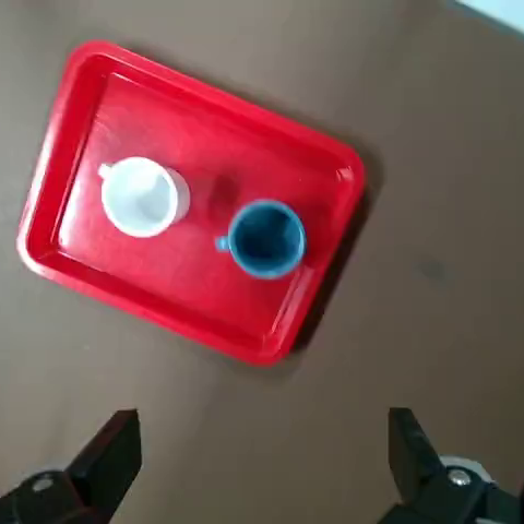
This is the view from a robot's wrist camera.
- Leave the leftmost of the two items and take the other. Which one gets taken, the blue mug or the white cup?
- the blue mug
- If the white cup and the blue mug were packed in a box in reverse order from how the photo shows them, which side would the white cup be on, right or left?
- right
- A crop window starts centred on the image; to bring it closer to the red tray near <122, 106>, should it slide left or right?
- left
